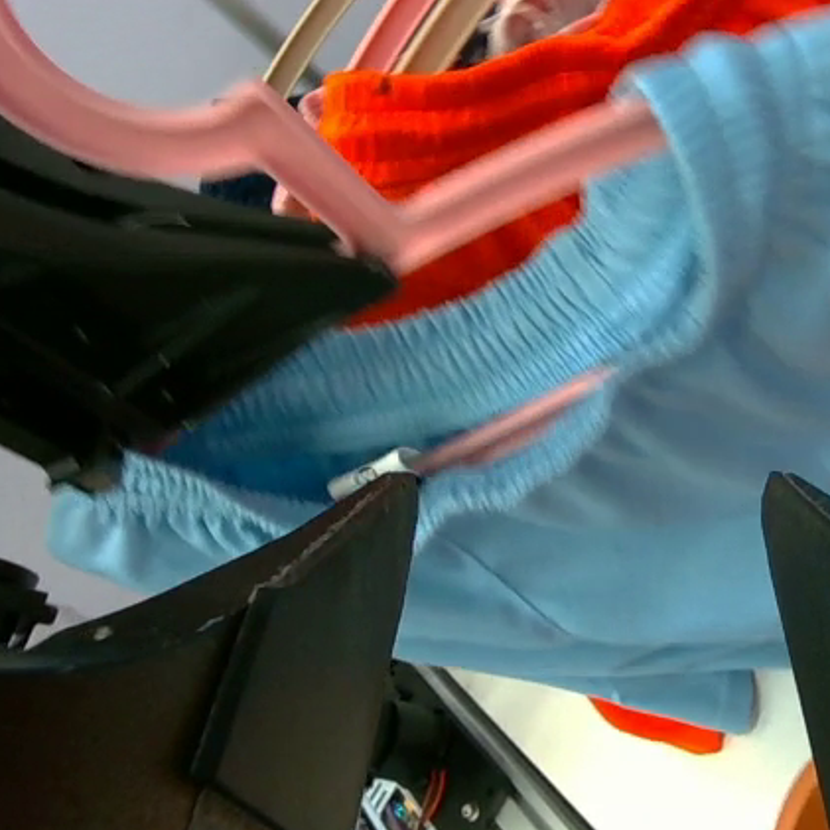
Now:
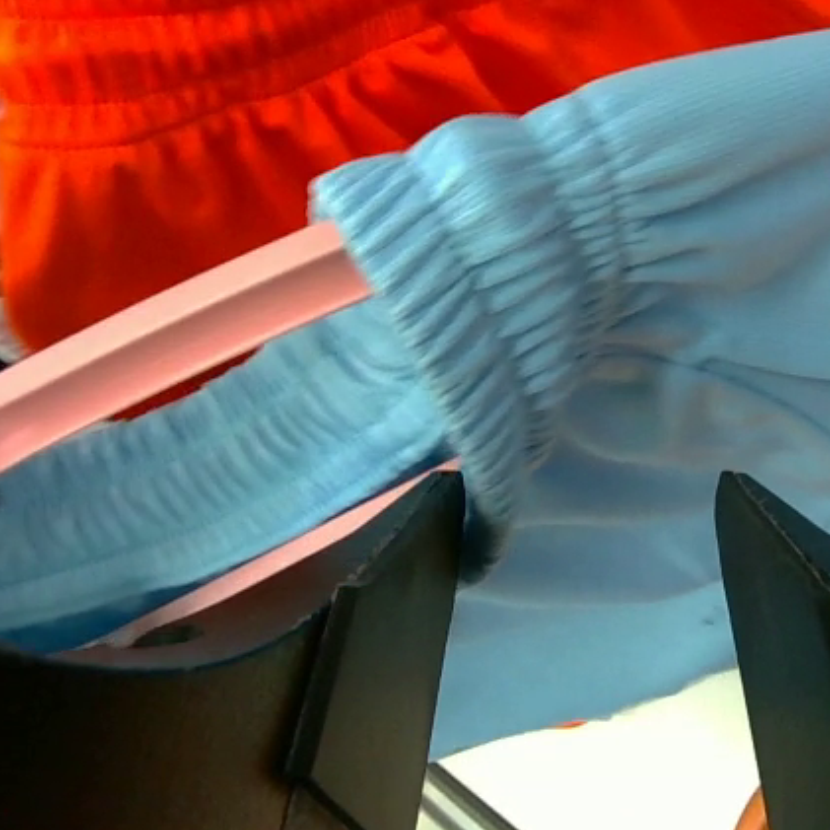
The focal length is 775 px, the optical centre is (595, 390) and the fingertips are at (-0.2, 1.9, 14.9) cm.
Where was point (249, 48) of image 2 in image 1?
[469, 133]
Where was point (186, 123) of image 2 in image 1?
[426, 177]
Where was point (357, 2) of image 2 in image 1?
[542, 105]
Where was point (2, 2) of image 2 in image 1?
[336, 104]
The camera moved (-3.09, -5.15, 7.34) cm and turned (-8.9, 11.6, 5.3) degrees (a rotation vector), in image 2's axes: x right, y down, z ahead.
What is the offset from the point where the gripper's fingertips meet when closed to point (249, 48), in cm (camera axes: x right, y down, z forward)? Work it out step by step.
In image 1: (469, 133)
Lens distortion: small
Corrected for the turn = (469, 133) rotated by (8.9, -11.6, -5.3) degrees = (252, -8)
Parallax in y = -8 − 48 = -56 px
Pixels from centre = -8 − 390 = -398 px
Depth = (focal length × move down − pixels from centre × move ahead) ÷ parallax = (775 × (-5.15) − (-398) × 7.34) ÷ (-56) = (-3991.25 − (-2921.32)) ÷ (-56) = -1069.93 ÷ (-56) = 19.1 cm
Right of the camera ≈ -8.6 cm
Down from the camera ≈ -8.6 cm
From the fingertips = (right, down, depth) − fingertips = (-8.6, -8.6, 19.1) − (-0.2, 1.9, 14.9) = (-8.4, -10.5, 4.2) cm
Between the fingers? no
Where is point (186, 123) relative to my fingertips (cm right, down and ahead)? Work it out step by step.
In image 1: (426, 177)
Lens distortion: small
Corrected for the turn = (426, 177) rotated by (8.9, -11.6, -5.3) degrees = (207, 46)
Parallax in y = 46 − 123 = -77 px
Pixels from centre = 46 − 390 = -344 px
Depth = (focal length × move down − pixels from centre × move ahead) ÷ parallax = (775 × (-5.15) − (-344) × 7.34) ÷ (-77) = (-3991.25 − (-2524.96)) ÷ (-77) = -1466.29 ÷ (-77) = 19.0 cm
Right of the camera ≈ -10.1 cm
Down from the camera ≈ -6.7 cm
From the fingertips = (right, down, depth) − fingertips = (-10.1, -6.7, 19.0) − (-0.2, 1.9, 14.9) = (-9.9, -8.6, 4.1) cm
Between the fingers? no
